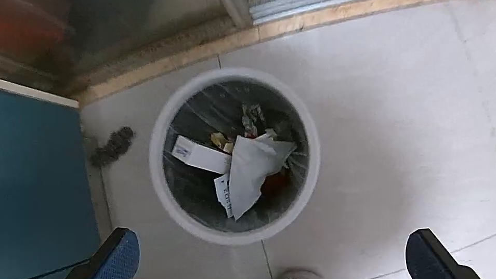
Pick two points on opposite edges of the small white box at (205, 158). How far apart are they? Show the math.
Real size ≈ 9.6 cm
Edge pixels: (173, 145), (228, 168)
Apparent size = √((228 − 173)² + (168 − 145)²) = 60 px
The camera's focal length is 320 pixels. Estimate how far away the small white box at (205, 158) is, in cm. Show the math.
Depth = focal length × real size ÷ apparent size = 320 × 9.6 ÷ 60 = 51.2 cm
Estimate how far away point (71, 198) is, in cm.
57.8
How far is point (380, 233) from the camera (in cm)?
65.5
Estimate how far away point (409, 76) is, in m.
0.674
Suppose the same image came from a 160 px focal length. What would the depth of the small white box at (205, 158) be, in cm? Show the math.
Depth = focal length × real size ÷ apparent size = 160 × 9.6 ÷ 60 = 25.6 cm
